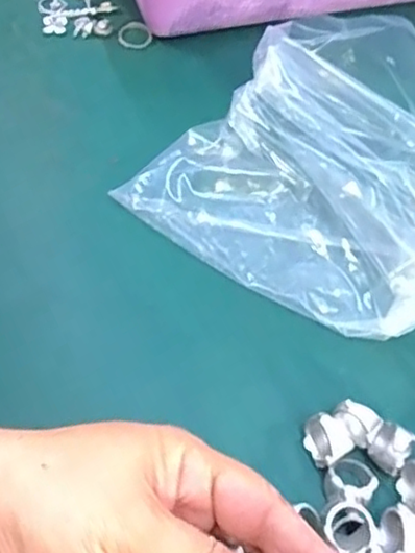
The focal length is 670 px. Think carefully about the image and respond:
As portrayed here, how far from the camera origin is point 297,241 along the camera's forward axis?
39.7cm

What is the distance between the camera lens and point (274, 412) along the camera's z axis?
1.141 feet

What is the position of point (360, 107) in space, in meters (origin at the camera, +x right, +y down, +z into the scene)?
(0.081, -0.090, 0.357)

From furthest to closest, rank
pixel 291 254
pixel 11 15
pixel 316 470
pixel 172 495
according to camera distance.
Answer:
pixel 11 15, pixel 291 254, pixel 316 470, pixel 172 495

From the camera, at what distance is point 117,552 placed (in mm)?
218

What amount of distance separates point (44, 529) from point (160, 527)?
0.04m

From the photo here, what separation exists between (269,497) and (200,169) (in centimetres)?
20.2

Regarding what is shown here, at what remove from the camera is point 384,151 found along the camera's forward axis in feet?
1.17

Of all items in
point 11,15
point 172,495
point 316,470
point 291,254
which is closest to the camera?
point 172,495

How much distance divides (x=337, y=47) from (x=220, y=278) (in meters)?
0.17

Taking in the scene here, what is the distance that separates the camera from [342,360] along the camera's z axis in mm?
364

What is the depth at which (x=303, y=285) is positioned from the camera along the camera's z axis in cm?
37.9

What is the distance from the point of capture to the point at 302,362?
1.186ft

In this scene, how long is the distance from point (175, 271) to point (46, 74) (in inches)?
6.73

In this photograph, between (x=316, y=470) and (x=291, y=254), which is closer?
(x=316, y=470)

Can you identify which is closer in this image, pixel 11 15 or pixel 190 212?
pixel 190 212

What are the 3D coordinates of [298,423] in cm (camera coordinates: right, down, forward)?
(4.3, 6.9, 34.6)

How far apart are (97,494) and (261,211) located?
217 millimetres

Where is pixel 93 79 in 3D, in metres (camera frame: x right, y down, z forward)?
(-0.078, -0.134, 0.438)

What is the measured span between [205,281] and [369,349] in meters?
0.09

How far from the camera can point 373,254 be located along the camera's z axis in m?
0.40

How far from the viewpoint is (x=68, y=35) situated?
451mm
